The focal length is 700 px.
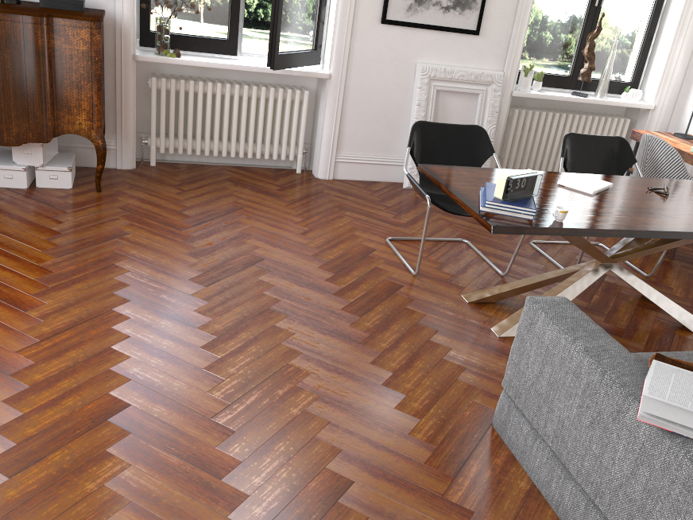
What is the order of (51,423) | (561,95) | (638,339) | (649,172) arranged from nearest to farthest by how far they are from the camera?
(51,423), (638,339), (649,172), (561,95)

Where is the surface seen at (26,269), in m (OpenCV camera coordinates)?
(-1.77, 0.06, 3.92)

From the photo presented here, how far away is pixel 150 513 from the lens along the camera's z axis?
93.6 inches

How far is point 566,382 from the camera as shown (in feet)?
8.52

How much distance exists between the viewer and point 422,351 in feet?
12.0

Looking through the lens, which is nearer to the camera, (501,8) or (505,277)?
(505,277)

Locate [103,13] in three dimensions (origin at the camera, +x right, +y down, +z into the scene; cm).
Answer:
(-169, -171, 500)

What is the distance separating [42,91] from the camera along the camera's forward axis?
4.76m

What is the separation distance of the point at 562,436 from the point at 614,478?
0.31 meters

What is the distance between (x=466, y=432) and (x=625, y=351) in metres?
0.82

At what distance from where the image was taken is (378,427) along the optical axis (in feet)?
9.84

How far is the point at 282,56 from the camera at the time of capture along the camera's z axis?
555cm

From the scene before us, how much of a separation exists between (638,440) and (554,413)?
47 cm

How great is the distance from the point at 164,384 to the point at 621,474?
74.4 inches

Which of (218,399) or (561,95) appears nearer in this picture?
(218,399)

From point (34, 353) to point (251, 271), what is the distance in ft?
4.69

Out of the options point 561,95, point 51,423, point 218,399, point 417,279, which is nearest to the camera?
point 51,423

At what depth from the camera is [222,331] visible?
11.7 ft

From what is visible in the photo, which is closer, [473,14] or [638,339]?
[638,339]

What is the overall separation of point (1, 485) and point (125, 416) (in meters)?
0.54

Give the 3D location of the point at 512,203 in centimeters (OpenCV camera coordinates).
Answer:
(82, -28, 349)

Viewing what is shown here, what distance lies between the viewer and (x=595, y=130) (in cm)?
703

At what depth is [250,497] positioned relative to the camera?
251cm
